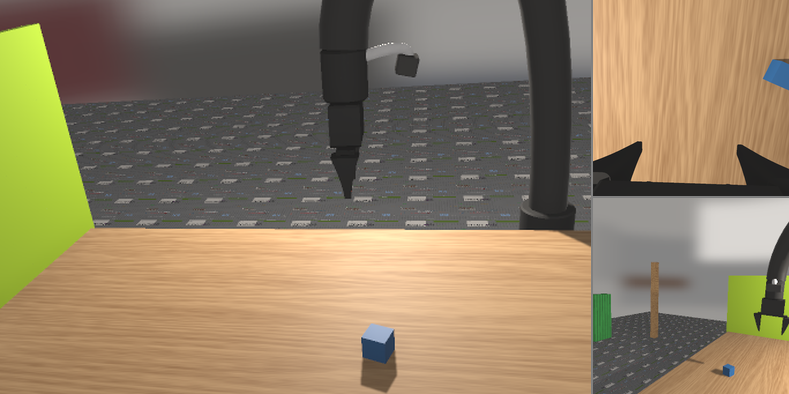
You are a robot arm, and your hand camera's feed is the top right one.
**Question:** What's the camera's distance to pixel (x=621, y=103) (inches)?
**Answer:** 12.9

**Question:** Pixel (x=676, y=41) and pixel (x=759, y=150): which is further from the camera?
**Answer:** pixel (x=759, y=150)

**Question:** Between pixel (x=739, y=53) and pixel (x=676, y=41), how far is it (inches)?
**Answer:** 3.6

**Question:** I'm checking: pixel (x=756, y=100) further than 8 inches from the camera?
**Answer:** yes

